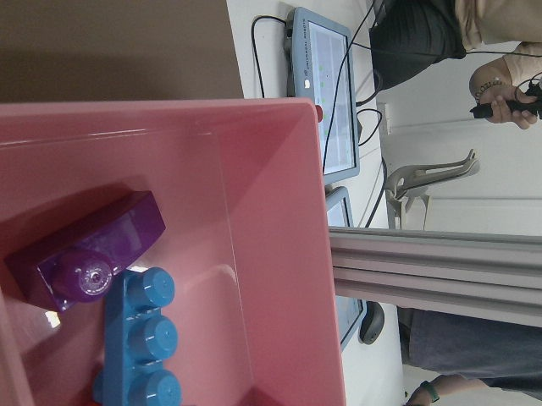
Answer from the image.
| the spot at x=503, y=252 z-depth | 0.283 metres |
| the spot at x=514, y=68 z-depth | 1.079 metres |
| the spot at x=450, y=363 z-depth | 1.155 metres |
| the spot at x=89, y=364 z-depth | 0.260 metres |
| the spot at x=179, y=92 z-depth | 0.328 metres |
